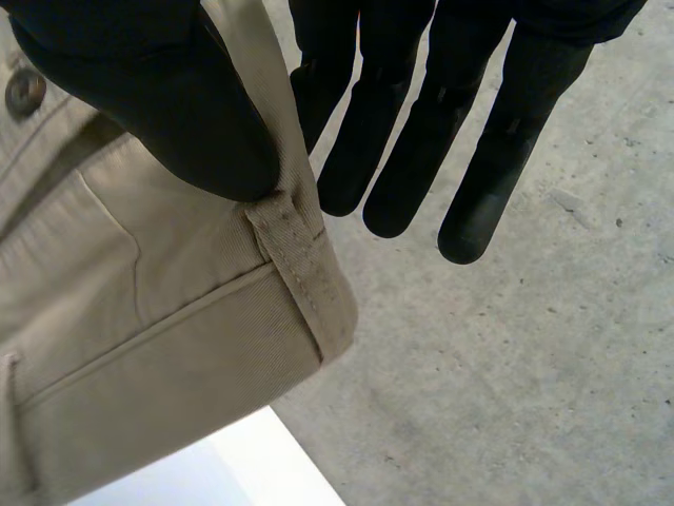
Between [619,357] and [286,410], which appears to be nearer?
[619,357]

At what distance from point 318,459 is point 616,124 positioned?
680 millimetres

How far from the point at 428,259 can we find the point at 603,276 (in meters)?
0.241

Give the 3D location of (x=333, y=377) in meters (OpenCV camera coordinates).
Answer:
(0.000, 0.213, 0.689)

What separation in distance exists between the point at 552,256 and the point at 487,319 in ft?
0.425

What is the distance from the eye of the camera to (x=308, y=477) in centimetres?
65.1

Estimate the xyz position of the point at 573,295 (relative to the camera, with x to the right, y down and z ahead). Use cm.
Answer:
(33.8, 6.5, 58.0)

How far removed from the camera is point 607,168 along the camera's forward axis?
1.878 feet

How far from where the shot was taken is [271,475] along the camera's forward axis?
589 millimetres

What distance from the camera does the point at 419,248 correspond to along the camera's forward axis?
653 mm

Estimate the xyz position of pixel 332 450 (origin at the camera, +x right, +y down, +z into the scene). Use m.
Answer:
(-0.002, 0.333, 0.684)

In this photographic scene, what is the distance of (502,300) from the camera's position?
0.610 meters

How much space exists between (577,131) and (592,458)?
0.455 metres

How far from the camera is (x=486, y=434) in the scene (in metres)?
0.610

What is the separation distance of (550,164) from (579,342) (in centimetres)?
25.4

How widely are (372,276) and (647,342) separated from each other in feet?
1.265

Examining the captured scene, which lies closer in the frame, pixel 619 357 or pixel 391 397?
pixel 619 357

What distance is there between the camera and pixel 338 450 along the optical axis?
0.681m

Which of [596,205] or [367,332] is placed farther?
[367,332]

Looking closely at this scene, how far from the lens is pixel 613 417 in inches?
21.90

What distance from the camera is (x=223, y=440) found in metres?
0.568
